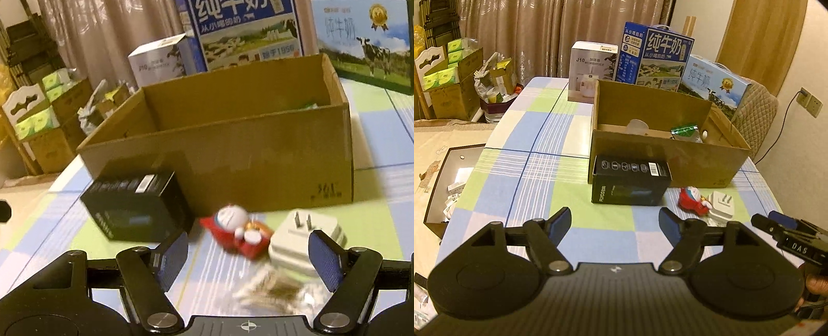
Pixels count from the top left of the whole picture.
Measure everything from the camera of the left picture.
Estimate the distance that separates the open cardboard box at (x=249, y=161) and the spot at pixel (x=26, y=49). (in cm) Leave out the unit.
202.8

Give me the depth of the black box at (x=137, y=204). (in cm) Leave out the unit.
32.8

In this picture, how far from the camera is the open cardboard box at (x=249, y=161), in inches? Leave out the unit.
12.2

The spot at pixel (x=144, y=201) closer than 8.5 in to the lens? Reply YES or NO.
NO.

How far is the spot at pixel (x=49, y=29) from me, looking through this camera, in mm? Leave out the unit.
1800

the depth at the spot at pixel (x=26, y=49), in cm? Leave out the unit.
162.8

